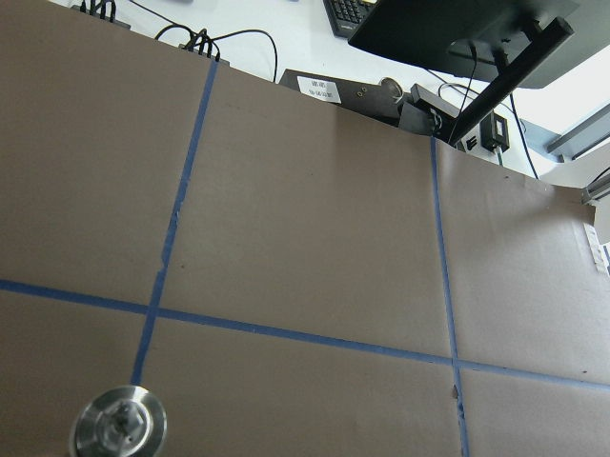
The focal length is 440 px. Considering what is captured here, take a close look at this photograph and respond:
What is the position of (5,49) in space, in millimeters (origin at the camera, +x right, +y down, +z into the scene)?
(-369, -217, 537)

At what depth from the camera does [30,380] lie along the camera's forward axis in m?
0.40

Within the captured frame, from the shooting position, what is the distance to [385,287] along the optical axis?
614mm

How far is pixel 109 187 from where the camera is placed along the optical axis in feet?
1.68

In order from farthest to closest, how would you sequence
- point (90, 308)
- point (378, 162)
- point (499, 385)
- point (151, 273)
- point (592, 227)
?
point (592, 227) > point (378, 162) > point (499, 385) > point (151, 273) > point (90, 308)

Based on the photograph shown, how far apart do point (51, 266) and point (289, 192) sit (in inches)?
11.94

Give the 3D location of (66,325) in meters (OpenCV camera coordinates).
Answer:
(-0.235, 0.096, 0.431)

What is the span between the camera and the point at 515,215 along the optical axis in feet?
2.65

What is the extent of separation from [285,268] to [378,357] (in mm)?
163

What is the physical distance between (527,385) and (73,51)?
780 millimetres

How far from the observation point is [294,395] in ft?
1.61

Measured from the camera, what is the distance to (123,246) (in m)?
0.49

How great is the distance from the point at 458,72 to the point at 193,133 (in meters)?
0.56

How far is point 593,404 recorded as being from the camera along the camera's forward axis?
67.6 centimetres

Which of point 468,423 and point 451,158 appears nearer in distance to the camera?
point 468,423

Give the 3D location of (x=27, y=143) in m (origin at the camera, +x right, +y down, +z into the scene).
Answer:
(-0.315, -0.095, 0.496)

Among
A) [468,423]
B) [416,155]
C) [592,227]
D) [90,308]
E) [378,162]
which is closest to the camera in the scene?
[90,308]

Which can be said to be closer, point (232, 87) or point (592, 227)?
point (232, 87)

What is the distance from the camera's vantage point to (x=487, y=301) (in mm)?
682

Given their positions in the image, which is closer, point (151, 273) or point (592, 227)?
point (151, 273)

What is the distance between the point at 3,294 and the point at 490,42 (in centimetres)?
83.2

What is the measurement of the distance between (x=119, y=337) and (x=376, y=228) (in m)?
0.38

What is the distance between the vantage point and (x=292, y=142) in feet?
2.18
